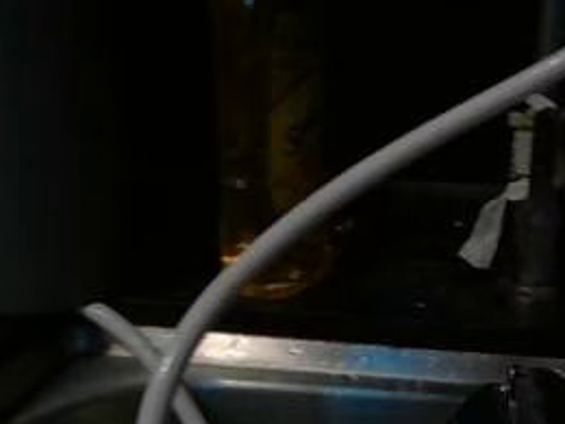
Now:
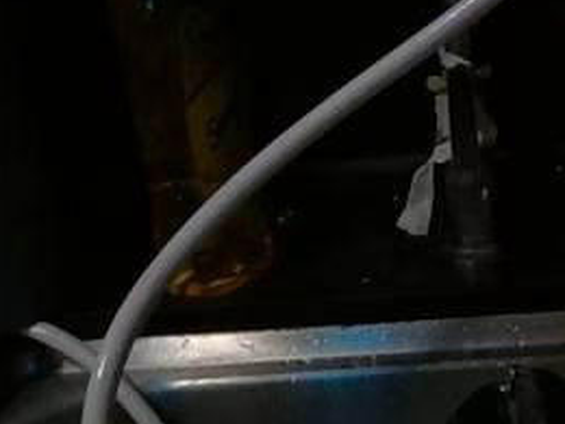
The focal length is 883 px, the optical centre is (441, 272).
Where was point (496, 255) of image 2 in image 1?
[553, 296]
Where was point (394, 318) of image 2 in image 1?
[444, 346]
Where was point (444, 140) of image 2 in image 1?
[520, 177]
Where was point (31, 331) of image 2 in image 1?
[87, 310]
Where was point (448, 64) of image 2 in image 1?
[536, 105]
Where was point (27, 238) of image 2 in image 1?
[96, 218]
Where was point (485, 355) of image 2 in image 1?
hidden
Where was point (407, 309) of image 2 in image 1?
[458, 339]
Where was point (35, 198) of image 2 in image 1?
[109, 181]
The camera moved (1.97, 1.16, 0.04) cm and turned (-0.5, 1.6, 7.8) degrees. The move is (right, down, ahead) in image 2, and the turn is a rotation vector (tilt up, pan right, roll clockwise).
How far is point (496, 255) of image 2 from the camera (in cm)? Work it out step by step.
Same point in image 1: (553, 296)
Lens distortion: small
With the camera's turn undone = (553, 296) rotated by (0.5, -1.6, -7.8) degrees = (530, 275)
Disparity in x = 530 − 496 = 34 px
Pixels from centre = 530 − 441 = 89 px
Depth = (focal length × move right − pixels from centre × move ahead) / disparity = (883 × 1.97 − 89 × 0.04) / 34 = (1739.51 − 3.56) / 34 = 1735.95 / 34 = 51.1 cm
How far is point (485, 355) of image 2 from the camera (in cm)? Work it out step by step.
Same point in image 1: hidden, so can't triangulate
Depth by eye ≈ 46.2 cm
